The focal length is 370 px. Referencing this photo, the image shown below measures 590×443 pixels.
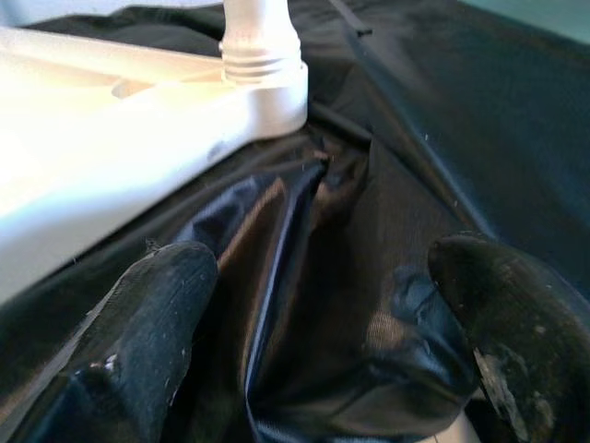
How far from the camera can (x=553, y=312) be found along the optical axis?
0.204 ft

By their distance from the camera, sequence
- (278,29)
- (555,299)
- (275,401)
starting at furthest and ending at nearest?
(278,29) > (275,401) > (555,299)

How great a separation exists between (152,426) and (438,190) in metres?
0.120

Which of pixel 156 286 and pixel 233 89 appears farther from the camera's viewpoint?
pixel 233 89

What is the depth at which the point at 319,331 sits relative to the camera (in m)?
0.101

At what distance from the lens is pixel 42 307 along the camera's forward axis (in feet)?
0.332

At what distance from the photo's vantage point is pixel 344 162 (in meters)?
0.166

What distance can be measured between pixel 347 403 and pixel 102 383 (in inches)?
2.33

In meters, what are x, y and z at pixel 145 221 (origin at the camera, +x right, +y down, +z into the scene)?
(-0.052, 0.002, 0.128)

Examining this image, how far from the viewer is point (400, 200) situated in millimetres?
137

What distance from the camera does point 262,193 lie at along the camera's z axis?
0.446ft

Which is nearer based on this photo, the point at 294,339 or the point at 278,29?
the point at 294,339

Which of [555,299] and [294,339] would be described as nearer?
[555,299]

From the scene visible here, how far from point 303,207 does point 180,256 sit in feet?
0.206

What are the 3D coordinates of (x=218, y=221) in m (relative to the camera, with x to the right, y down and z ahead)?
(-0.025, 0.001, 0.122)

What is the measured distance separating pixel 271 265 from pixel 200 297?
0.030 metres

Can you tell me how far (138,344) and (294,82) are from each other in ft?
0.535

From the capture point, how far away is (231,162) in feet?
0.606

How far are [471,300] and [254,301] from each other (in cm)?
5.4

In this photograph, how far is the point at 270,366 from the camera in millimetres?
96

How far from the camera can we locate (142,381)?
6.2 centimetres

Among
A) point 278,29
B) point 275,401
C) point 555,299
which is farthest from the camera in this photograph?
point 278,29

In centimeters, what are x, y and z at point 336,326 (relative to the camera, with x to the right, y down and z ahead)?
(1.1, 3.0, 10.2)
